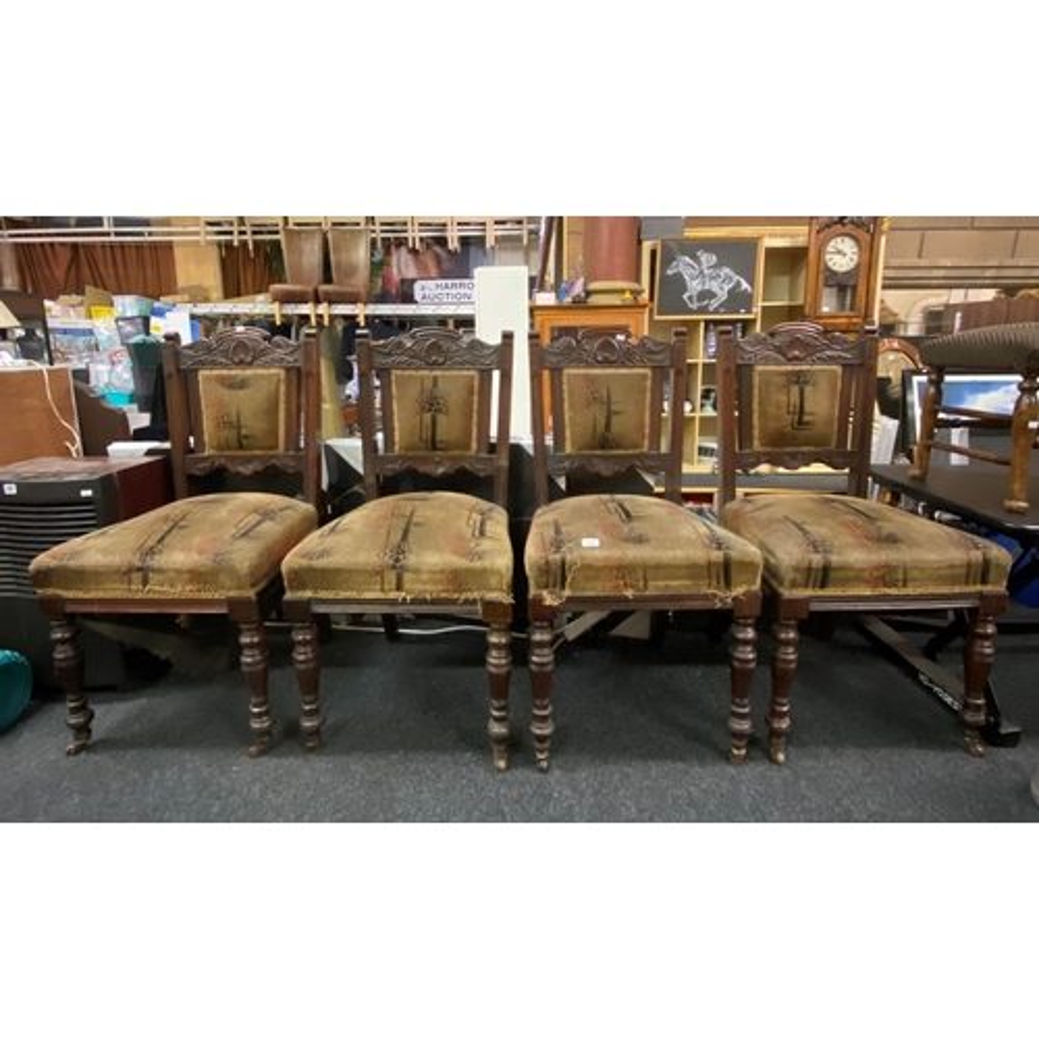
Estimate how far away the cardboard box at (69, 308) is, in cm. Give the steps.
Endpoints: (49, 310), (87, 310)
Physical span ≈ 21.8 cm
Span in the image = 87 − 49 = 38 px
Focal length ≈ 630 px
Depth = focal length × physical span / span in the image = 630 × 21.8 / 38 = 361.4 cm
